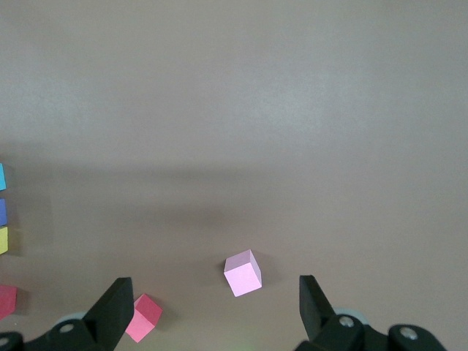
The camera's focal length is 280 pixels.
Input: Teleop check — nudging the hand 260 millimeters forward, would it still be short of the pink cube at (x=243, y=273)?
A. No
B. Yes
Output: B
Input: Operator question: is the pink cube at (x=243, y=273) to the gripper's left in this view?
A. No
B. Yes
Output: A
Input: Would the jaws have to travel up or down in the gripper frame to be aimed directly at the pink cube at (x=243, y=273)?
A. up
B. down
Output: B
